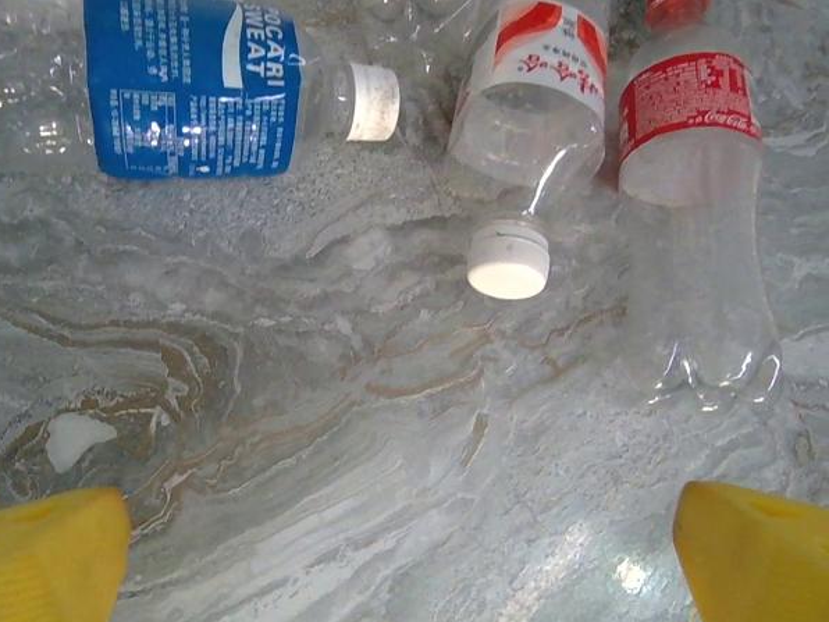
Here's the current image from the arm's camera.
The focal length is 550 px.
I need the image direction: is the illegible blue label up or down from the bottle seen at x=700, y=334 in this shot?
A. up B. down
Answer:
A
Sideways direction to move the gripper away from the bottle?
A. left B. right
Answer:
A
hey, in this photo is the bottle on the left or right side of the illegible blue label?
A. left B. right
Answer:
B
